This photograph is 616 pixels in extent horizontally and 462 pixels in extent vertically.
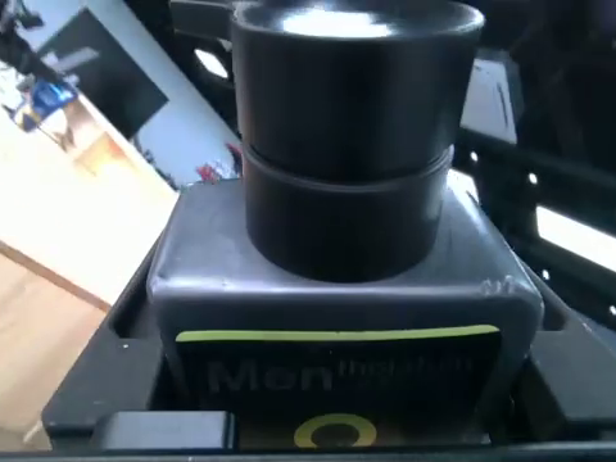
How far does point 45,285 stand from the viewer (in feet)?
1.91

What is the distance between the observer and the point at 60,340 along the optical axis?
0.63 metres

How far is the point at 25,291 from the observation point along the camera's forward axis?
56.8 centimetres

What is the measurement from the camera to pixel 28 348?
0.60 metres

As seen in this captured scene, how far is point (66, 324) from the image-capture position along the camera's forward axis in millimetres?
621

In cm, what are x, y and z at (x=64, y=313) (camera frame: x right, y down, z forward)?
(-37.3, 12.7, 61.4)

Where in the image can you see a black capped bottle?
(357, 167)

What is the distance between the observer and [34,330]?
596 millimetres

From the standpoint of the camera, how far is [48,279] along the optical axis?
584 millimetres

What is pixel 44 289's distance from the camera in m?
0.58
